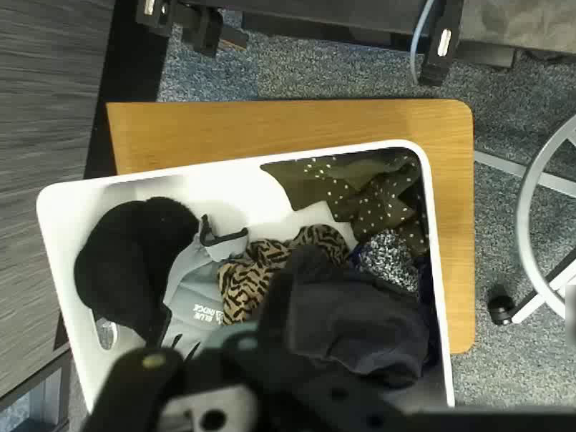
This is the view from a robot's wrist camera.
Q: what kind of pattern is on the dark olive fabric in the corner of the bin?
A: small light dots
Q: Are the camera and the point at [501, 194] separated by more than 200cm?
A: no
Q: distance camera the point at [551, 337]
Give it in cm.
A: I'd say 129.0cm.
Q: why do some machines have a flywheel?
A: a flywheel stores spinning energy so the machine runs more smoothly.
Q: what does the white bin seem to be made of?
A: smooth plastic
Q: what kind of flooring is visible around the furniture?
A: the floor is covered in speckled blue-grey carpet.
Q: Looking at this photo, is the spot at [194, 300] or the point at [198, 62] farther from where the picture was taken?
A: I think the point at [198, 62].
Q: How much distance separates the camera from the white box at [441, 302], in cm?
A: The depth is 47.7cm.
